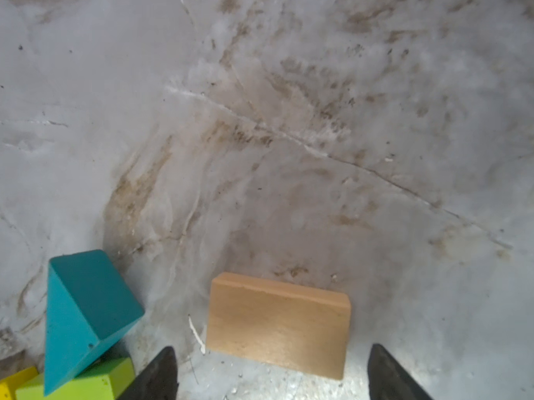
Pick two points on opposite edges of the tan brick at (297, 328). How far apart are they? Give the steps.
Physical size: about 5.9 cm
Edges: (208, 312), (348, 338)
Size in pixels = sqrt((348 - 208)^2 + (338 - 312)^2) = 142 px
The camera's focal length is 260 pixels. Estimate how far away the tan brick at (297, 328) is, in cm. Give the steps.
Distance from the camera = focal length * physical size / size in pixels = 260 * 5.9 / 142 = 10.8 cm
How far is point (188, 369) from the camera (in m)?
0.13
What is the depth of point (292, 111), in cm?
11.9
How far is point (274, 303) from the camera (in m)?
0.11
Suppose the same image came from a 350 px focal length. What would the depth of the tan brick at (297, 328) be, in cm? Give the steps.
Distance from the camera = focal length * physical size / size in pixels = 350 * 5.9 / 142 = 14.5 cm
